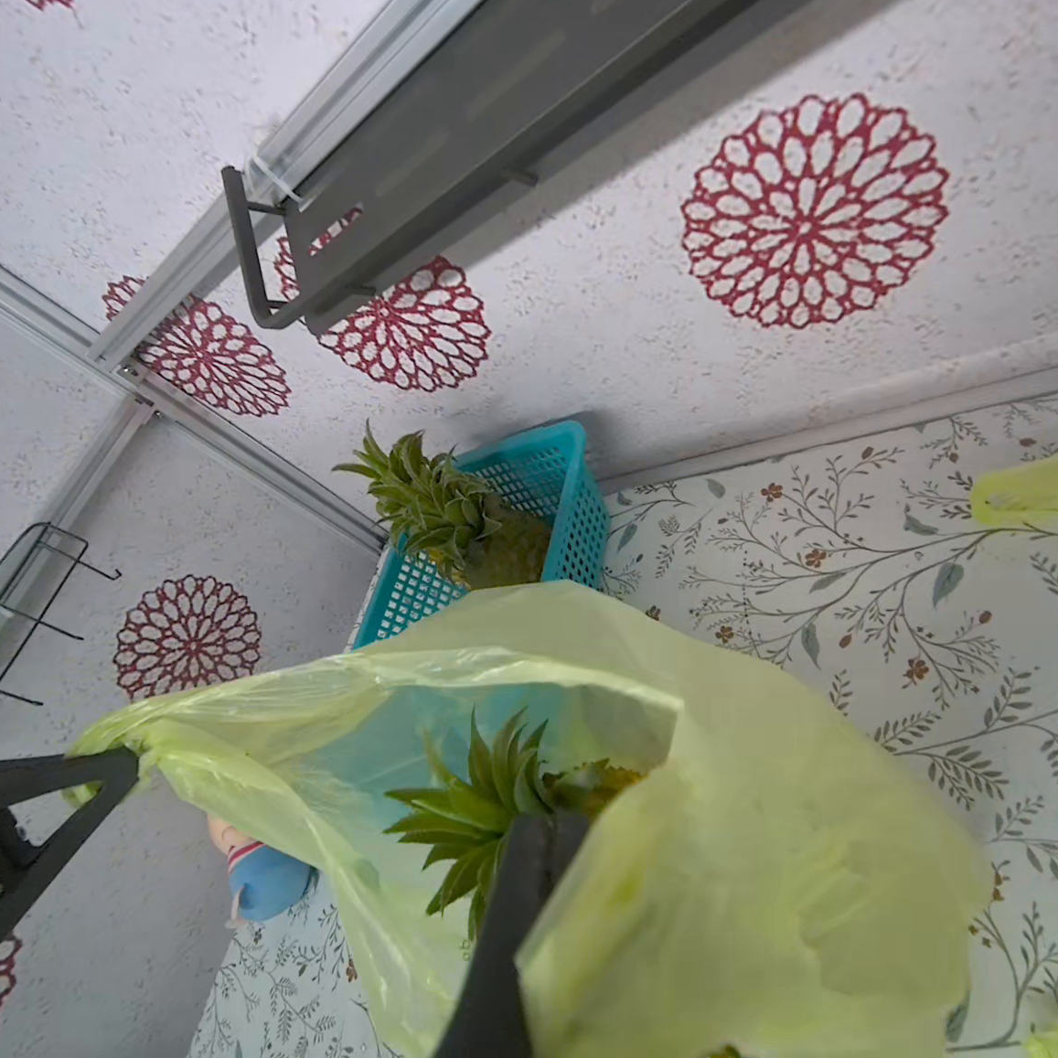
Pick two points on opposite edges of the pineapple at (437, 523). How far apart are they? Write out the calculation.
Physical size ≈ 7.9 cm
Endpoints: (417, 551), (473, 474)
Size in the image = √((473 - 417)² + (551 - 474)²) = 95 px
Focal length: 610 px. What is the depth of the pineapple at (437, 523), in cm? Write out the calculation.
Depth = focal length × physical size / size in the image = 610 × 7.9 / 95 = 50.7 cm
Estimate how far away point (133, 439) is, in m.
0.767
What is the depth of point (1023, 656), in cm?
36.9
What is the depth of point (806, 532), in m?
0.502
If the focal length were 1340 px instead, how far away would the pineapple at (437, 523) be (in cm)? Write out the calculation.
Depth = focal length × physical size / size in the image = 1340 × 7.9 / 95 = 111.4 cm
